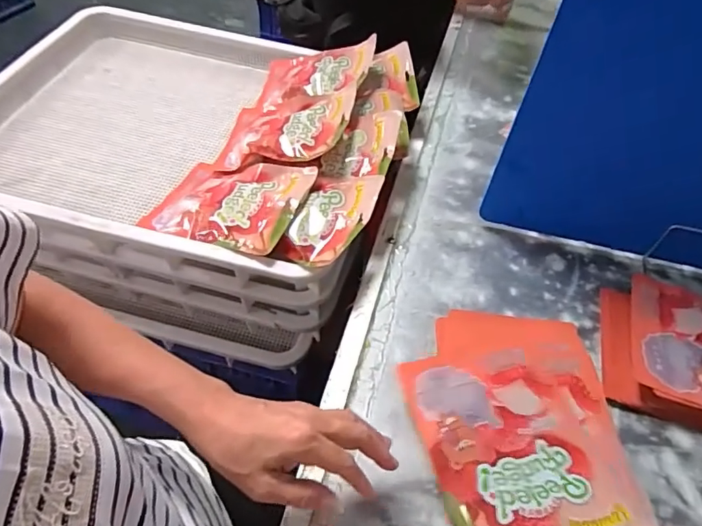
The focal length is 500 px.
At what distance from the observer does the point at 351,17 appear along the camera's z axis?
987 mm

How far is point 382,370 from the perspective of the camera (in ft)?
1.816

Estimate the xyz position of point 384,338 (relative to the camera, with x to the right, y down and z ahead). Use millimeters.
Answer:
(39, 89, 582)

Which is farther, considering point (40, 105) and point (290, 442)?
point (40, 105)

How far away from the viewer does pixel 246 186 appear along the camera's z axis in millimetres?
663

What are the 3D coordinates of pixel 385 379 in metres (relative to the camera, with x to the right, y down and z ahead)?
(0.038, 0.129, 0.547)

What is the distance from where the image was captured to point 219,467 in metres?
0.360

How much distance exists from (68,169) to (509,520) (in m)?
0.741

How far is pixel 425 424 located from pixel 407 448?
4.9 cm

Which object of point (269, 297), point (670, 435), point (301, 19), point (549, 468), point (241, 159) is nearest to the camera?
point (549, 468)

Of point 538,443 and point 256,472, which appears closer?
point 256,472

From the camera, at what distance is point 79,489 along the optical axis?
0.266m

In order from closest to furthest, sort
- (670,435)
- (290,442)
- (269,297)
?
1. (290,442)
2. (670,435)
3. (269,297)

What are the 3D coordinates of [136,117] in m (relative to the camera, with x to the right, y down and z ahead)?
(-0.358, -0.244, 0.836)

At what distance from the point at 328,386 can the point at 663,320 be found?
0.395 m

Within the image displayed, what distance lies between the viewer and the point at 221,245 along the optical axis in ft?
2.006

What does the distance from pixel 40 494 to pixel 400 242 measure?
1.645 feet

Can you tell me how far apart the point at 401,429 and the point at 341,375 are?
0.291 ft

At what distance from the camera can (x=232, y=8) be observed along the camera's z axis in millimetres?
2537

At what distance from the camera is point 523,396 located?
492 millimetres

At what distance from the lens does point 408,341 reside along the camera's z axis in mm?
583

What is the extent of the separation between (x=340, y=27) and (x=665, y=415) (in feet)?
2.876

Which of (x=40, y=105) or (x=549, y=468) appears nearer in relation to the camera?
(x=549, y=468)
